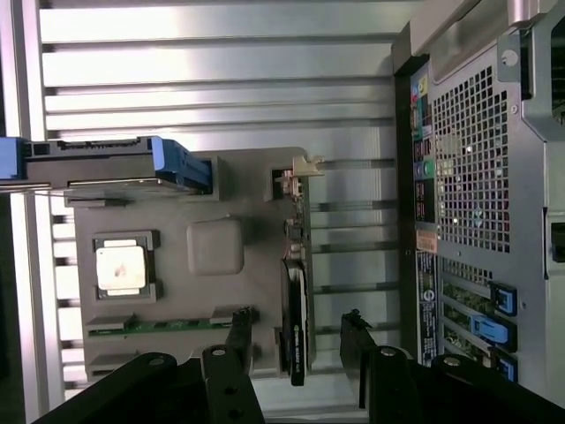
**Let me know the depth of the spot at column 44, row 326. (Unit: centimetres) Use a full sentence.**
From the viewpoint of this photo, the spot at column 44, row 326 is 32.8 centimetres away.

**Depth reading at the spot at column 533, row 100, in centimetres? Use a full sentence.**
The spot at column 533, row 100 sits 18.0 centimetres from the camera.

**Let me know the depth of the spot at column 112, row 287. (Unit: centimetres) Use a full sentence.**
Measured from the camera, the spot at column 112, row 287 is 30.6 centimetres away.

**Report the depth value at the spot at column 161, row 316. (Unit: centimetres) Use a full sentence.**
The depth of the spot at column 161, row 316 is 32.3 centimetres.

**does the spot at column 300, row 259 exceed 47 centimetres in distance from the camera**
no

